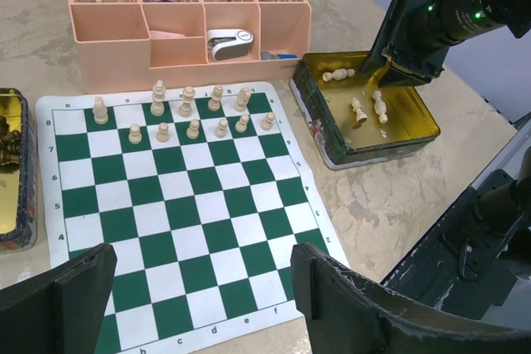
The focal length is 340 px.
* **remaining stroke from the fingertips to the pink desk organiser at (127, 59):** 31.6 cm
* **lateral gap from the fingertips to the board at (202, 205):** 2.0 cm to the left
* **lateral correction for the pink desk organiser:** left
* **forward fingertip travel left to the board:** 18.7 cm
